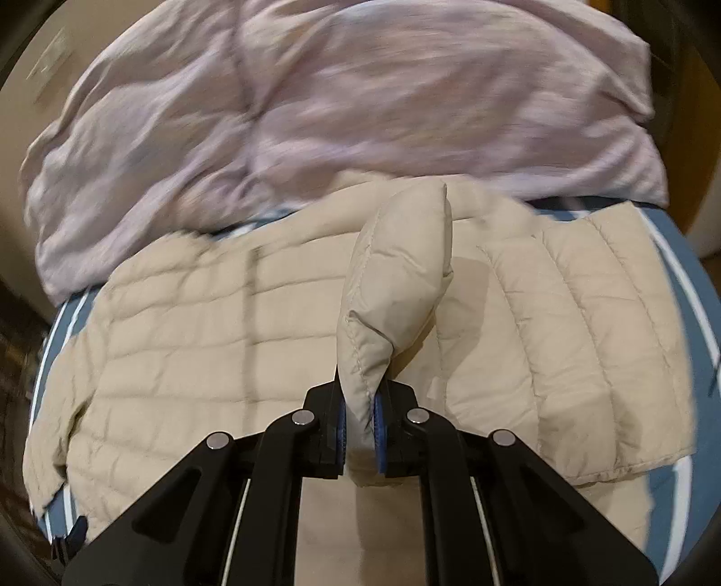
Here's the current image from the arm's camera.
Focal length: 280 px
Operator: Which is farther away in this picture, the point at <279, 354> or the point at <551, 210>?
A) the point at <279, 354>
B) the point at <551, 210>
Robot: B
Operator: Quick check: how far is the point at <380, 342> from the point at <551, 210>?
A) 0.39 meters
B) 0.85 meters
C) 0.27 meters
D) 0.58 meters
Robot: C
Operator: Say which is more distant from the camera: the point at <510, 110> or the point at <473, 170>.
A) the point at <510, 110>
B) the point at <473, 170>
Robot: B
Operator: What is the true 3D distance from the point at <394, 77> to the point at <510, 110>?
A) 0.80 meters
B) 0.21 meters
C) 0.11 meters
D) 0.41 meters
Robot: C
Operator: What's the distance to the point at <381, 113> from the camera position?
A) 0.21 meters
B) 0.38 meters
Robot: A
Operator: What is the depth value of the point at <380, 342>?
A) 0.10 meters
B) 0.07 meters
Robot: A
